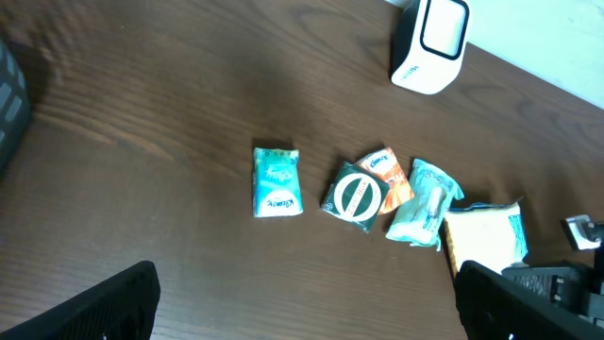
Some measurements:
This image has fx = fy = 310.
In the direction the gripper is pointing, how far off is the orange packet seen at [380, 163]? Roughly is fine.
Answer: 28 cm more.
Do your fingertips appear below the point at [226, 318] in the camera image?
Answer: No.
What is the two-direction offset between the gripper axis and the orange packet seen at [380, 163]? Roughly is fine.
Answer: Aligning the claw with the orange packet seen at [380, 163] in gripper coordinates takes 10 cm to the right and 9 cm down.
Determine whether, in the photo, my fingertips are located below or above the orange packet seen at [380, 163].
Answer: In the photo, the fingertips are below the orange packet seen at [380, 163].
